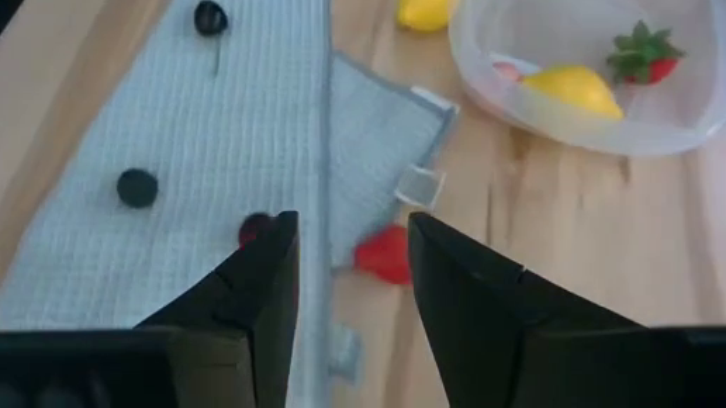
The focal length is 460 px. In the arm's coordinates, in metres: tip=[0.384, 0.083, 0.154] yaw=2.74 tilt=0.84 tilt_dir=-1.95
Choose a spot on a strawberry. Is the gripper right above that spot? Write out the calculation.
Strawberry: pixel (643, 51)
Going straight down, the gripper lands at: (348, 321)
Error right in the image ≈ 0.189 m
Error up in the image ≈ 0.156 m
Image right, in the arm's axes = (cos(yaw), sin(yaw)) = (cos(2.74), sin(2.74)) = (-0.920, 0.391)
Image up, in the arm's axes = (-sin(yaw), cos(yaw)) = (-0.391, -0.920)
Move = error right × image right + error up × image up = 0.189 × (-0.920, 0.391) + 0.156 × (-0.391, -0.920) = (-0.235, -0.070) m
Goal = tip + move = (0.384, 0.083) + (-0.235, -0.070) = (0.149, 0.013) m
Length of the move = √((-0.235)² + (-0.070)²) = 0.245 m
Lined up (within 0.02 m)? 0.245 ≥ 0.02, so no
